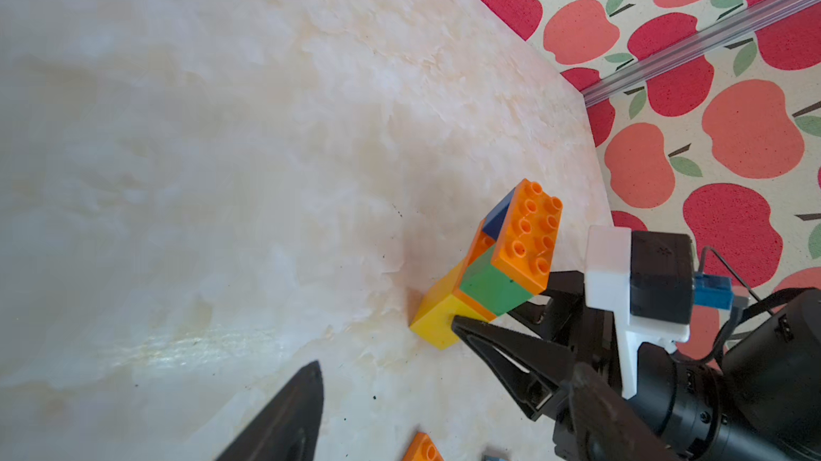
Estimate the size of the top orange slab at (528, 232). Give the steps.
Physical size ~ 5.4 cm
Opposite edges: (517, 282), (539, 184)
Size in pixels = sqrt((539 - 517)**2 + (282 - 184)**2) = 100 px
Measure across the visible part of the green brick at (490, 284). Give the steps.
Physical size ~ 3.3 cm
Opposite edges: (473, 262), (509, 309)
Size in pixels = sqrt((509 - 473)**2 + (309 - 262)**2) = 59 px
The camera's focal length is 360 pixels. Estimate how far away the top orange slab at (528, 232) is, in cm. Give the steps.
Depth = focal length * physical size / size in pixels = 360 * 5.4 / 100 = 19.4 cm
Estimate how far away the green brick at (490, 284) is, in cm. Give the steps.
Depth = focal length * physical size / size in pixels = 360 * 3.3 / 59 = 20.1 cm
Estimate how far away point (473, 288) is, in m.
0.212
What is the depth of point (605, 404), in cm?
7.7
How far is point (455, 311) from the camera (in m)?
0.240
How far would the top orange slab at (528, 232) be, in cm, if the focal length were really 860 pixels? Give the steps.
Depth = focal length * physical size / size in pixels = 860 * 5.4 / 100 = 46.4 cm
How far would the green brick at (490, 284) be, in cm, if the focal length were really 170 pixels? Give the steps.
Depth = focal length * physical size / size in pixels = 170 * 3.3 / 59 = 9.5 cm
